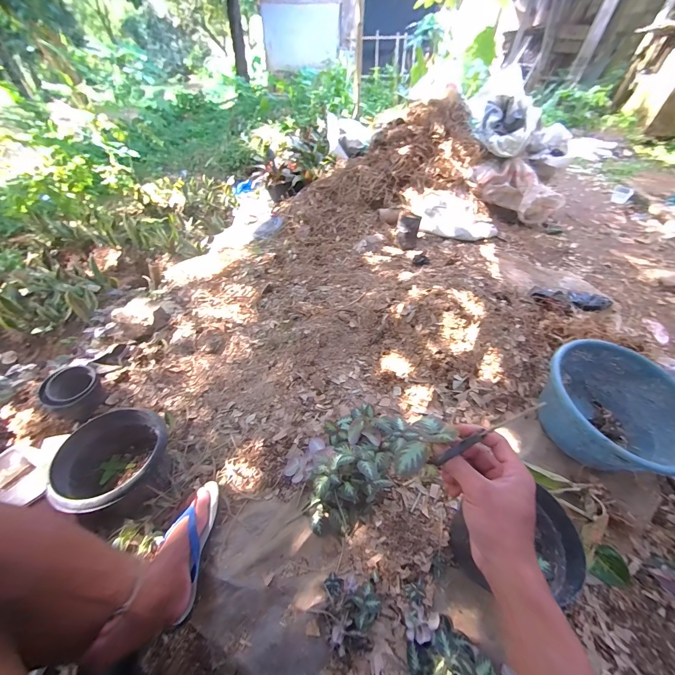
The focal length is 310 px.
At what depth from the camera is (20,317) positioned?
1978 mm

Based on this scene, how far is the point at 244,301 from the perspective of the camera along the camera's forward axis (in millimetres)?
1414

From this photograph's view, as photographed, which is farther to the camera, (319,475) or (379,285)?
(379,285)

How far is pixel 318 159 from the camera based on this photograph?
2.115 m

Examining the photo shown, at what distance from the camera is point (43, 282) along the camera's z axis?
205.1 cm

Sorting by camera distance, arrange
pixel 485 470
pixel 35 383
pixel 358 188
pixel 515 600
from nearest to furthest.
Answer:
pixel 515 600
pixel 485 470
pixel 35 383
pixel 358 188

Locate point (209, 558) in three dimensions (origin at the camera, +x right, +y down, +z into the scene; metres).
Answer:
(-0.282, 0.488, 0.675)

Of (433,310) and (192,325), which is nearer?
(433,310)

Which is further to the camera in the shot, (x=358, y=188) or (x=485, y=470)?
(x=358, y=188)

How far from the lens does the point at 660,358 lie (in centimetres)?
108.6

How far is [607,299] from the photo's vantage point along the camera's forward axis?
51.24 inches

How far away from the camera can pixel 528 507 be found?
0.303m

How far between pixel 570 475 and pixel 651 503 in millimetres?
181

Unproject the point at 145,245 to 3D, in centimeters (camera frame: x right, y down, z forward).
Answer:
(-153.0, -73.5, 244.1)

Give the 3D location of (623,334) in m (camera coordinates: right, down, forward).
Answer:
(1.133, -0.012, 1.210)

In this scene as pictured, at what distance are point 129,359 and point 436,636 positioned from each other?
1215mm

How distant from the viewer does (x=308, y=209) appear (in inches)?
72.14

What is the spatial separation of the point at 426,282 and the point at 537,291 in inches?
22.48

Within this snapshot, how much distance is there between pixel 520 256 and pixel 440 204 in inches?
20.24

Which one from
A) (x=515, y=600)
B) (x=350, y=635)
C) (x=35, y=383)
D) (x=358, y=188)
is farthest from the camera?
(x=358, y=188)

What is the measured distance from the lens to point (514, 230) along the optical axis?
184.0 cm

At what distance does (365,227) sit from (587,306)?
3.651ft

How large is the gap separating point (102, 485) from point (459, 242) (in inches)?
69.50
